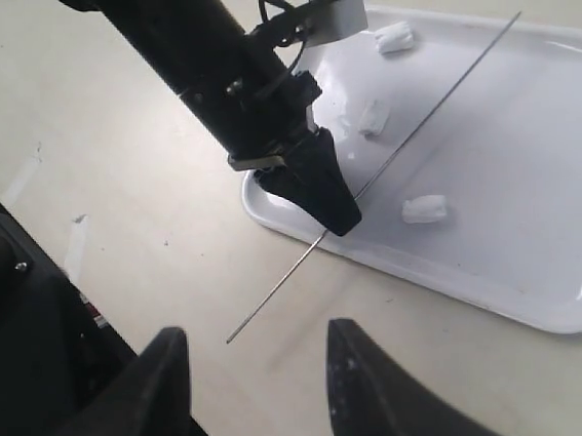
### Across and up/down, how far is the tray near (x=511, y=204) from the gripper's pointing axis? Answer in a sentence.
It's 0.174 m to the right and 0.032 m down.

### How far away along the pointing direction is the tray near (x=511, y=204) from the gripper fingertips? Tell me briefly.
Still 0.220 m.

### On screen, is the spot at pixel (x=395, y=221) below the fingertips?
No.

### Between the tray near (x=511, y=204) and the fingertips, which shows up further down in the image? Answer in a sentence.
The fingertips are further down in the image.

